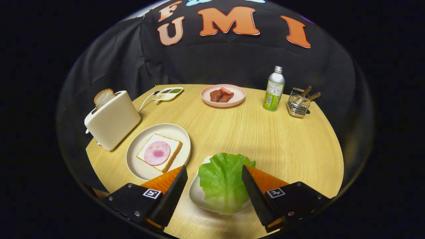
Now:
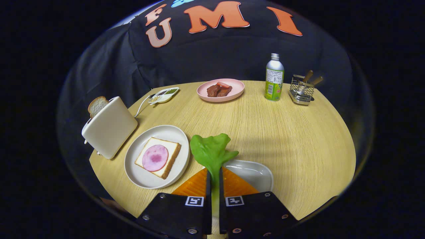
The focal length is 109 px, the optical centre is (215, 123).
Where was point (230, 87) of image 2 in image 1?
[232, 94]
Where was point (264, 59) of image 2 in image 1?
[268, 70]
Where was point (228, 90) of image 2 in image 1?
[230, 96]
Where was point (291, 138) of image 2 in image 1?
[281, 147]
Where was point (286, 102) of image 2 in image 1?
[282, 113]
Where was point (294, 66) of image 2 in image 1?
[296, 79]
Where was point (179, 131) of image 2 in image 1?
[182, 131]
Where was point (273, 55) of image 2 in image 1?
[276, 68]
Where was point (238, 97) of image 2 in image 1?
[238, 104]
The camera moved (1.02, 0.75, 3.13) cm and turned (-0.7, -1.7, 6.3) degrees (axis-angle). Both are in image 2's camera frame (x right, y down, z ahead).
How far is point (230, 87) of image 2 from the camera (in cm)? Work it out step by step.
Same point in image 1: (232, 94)
Lens distortion: too large to triangulate
Depth ≈ 44.3 cm
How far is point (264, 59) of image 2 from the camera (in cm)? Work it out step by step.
Same point in image 1: (268, 70)
Lens distortion: too large to triangulate
Depth ≈ 44.6 cm
